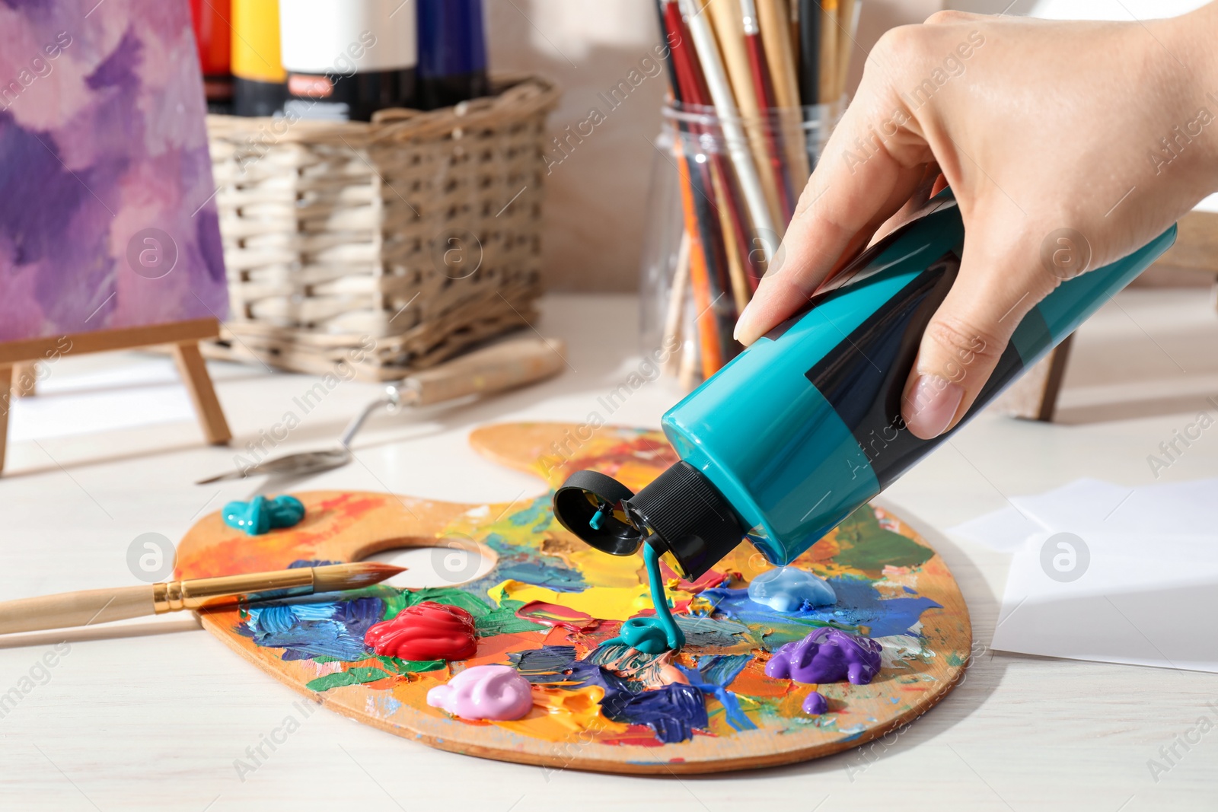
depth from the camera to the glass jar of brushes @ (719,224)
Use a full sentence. Seen from the camera, the glass jar of brushes @ (719,224) lies at a depth of 742 mm.
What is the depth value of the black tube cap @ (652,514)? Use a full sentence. Along the camera's viewing axis, the black tube cap @ (652,514) is 526 mm out.
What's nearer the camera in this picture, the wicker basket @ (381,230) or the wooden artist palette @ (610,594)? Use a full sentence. Comparing the wicker basket @ (381,230) with the wooden artist palette @ (610,594), the nearer to the camera is the wooden artist palette.
